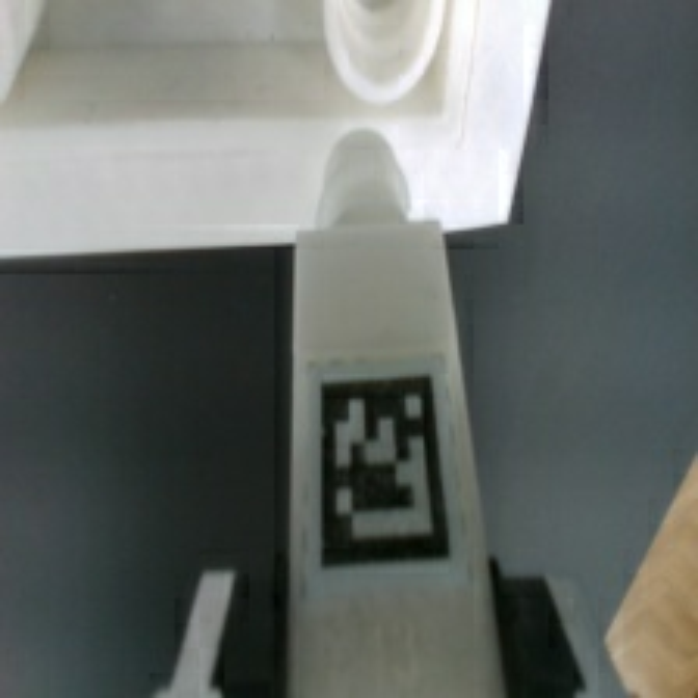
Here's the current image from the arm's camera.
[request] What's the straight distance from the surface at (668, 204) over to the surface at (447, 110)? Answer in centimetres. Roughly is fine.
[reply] Approx. 12 centimetres
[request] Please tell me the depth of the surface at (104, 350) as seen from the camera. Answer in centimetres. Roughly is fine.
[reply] Approx. 21 centimetres
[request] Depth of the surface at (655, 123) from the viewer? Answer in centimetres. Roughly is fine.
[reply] Approx. 19 centimetres
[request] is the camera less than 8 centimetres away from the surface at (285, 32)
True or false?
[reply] False
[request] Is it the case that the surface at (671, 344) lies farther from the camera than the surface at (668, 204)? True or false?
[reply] True
